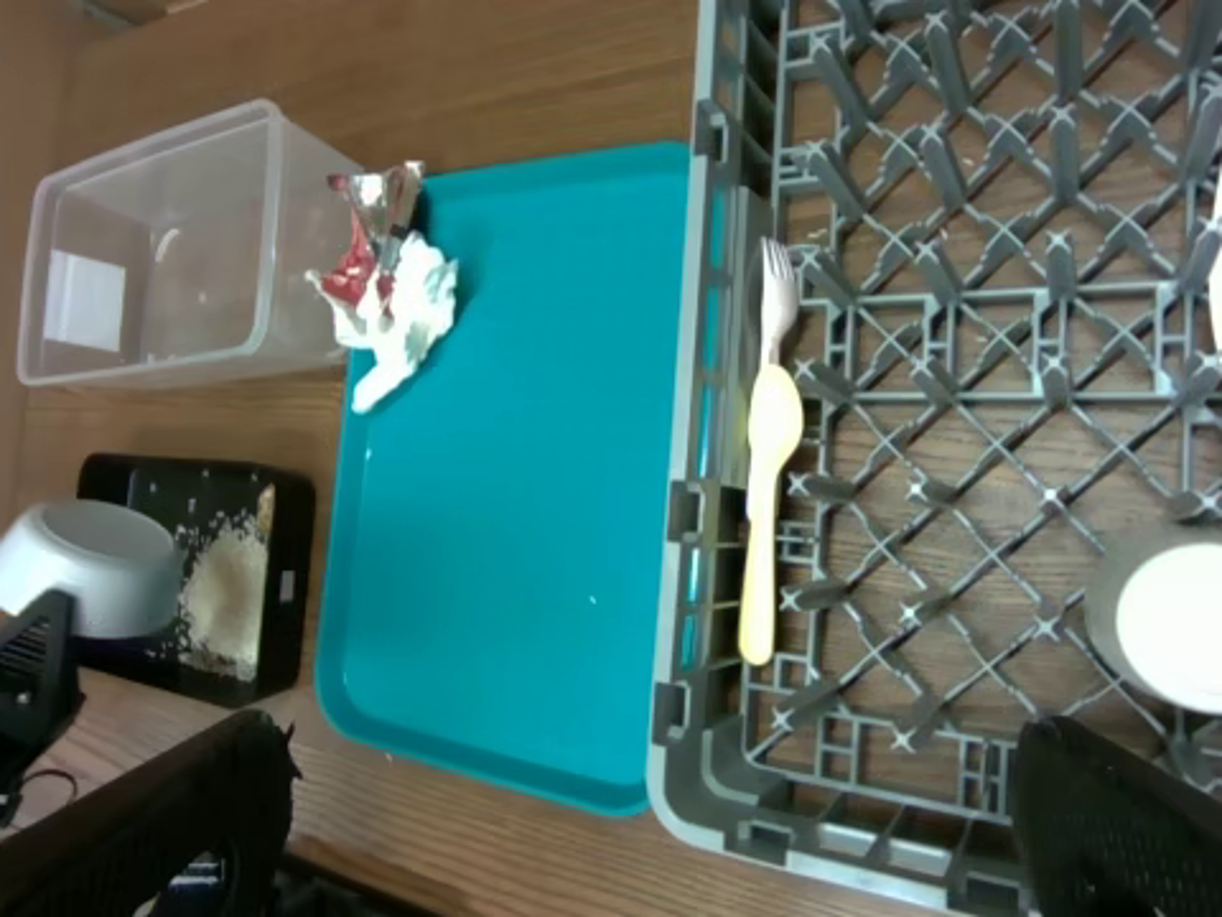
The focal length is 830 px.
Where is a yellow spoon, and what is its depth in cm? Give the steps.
Pixel: (777, 408)
Opposite edges: (764, 664), (778, 366)
Apparent span = √((778 − 764)² + (664 − 366)²) = 298 px
True span ≈ 15.5 cm
Distance from the camera = focal length × true span ÷ apparent span = 830 × 15.5 ÷ 298 = 43.2 cm
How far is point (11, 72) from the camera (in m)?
0.858
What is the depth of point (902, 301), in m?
0.436
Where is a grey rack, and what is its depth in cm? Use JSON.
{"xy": [989, 212], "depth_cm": 42.7}
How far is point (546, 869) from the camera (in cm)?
52.0
